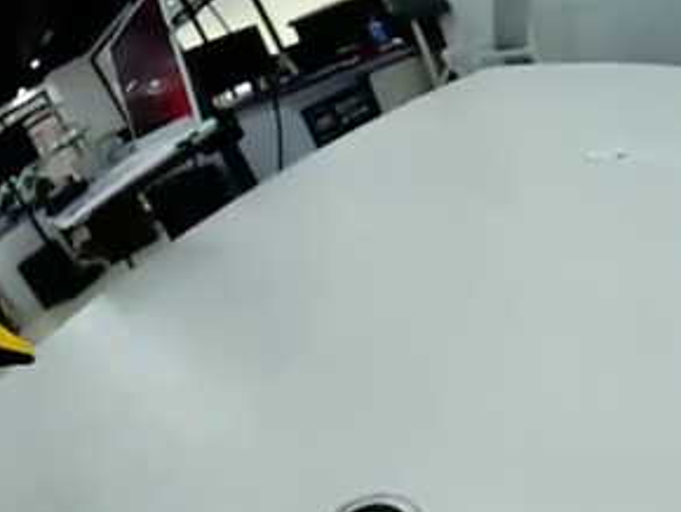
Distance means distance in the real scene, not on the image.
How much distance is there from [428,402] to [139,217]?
11.242 feet

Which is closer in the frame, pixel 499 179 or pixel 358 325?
pixel 358 325

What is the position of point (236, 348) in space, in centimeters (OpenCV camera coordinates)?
(-7.2, 6.4, 33.3)

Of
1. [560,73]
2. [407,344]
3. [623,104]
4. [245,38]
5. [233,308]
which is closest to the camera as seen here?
[407,344]

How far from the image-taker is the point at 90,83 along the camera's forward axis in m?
4.734

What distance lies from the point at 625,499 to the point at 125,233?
3.657 meters

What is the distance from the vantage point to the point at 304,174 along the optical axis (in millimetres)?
688

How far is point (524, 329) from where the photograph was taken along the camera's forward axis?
0.254 metres

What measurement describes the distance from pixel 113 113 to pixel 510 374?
215.98 inches

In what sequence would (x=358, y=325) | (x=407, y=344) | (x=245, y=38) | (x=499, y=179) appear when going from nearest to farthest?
(x=407, y=344) → (x=358, y=325) → (x=499, y=179) → (x=245, y=38)

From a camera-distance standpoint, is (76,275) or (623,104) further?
(76,275)

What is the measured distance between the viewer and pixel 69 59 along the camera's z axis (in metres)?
4.593

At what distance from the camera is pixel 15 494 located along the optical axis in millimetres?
266

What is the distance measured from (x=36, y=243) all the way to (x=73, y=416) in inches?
144.42

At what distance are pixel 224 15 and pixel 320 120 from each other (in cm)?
248.8

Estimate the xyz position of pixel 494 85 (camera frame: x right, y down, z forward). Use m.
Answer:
(0.293, -0.336, 0.880)

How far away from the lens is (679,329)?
21.4cm

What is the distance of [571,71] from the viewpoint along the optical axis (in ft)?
2.793

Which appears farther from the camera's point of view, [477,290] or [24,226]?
[24,226]

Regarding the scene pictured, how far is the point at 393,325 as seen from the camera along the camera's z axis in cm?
29.7

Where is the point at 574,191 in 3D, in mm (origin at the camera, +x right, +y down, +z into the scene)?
(195, -64, 385)

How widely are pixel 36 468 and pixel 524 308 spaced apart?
34.7 centimetres

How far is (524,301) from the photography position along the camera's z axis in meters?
0.276
